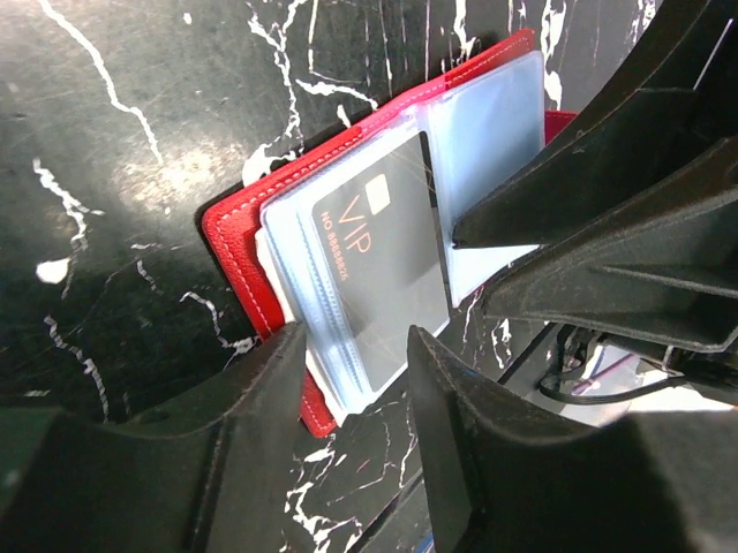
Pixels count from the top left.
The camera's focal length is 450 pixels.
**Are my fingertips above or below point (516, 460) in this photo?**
above

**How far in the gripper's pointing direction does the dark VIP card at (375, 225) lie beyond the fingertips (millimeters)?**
about 28mm

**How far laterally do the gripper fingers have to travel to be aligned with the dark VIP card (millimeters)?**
right by 7mm

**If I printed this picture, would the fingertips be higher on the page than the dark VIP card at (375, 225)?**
no

